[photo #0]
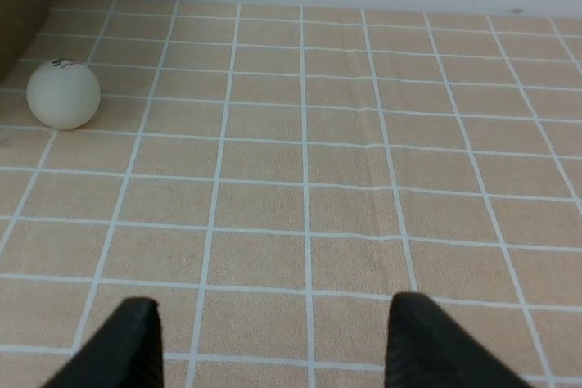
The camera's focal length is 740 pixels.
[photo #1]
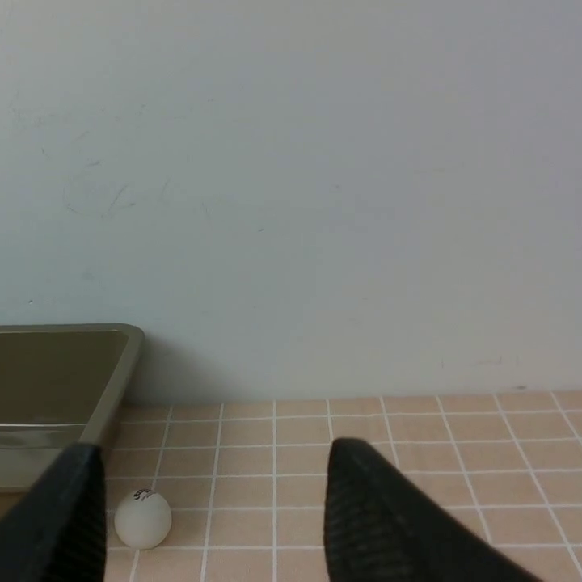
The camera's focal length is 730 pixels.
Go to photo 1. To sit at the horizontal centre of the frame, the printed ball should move right.
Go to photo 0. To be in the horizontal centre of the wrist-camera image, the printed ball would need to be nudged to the right.
